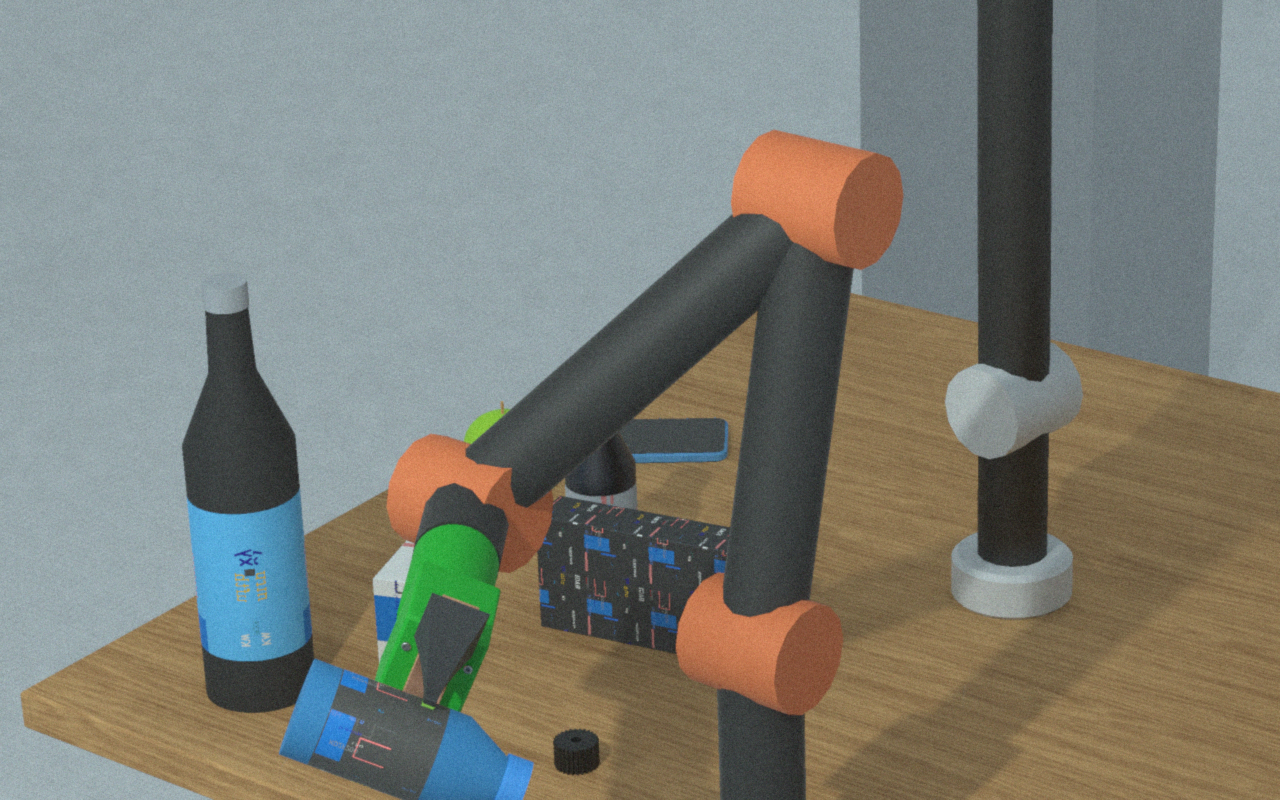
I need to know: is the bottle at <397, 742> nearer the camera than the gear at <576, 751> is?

Yes.

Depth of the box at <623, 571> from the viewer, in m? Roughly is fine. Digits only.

2.3

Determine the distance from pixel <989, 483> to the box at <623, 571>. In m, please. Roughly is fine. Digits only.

0.3

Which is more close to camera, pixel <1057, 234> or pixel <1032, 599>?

pixel <1032, 599>

